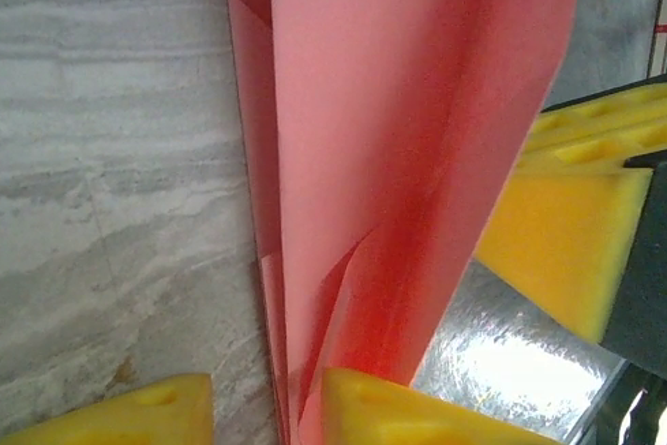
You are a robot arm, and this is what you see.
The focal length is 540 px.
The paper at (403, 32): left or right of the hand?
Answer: right
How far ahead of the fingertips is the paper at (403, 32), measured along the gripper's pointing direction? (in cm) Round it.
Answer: 3
